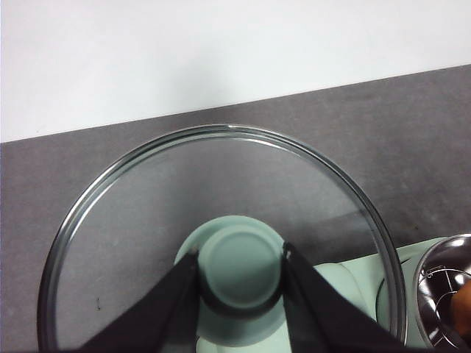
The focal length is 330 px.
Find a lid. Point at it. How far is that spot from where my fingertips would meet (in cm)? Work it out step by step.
Where the fingertips would meet: at (243, 257), depth ≈ 12.3 cm
Lid: at (193, 176), depth ≈ 49.3 cm
Forward = object depth - fingertip depth = 49.3 - 12.3 = 37.0 cm
Right of the fingertips ≈ -7.1 cm
Down from the fingertips ≈ -3.0 cm
Total distance = √(forward² + right² + down²) = √(37.0² + (-7.1)² + (-3.0)²) = 37.8 cm
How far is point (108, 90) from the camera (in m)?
0.49
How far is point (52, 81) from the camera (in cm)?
45.5
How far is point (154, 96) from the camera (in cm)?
53.0
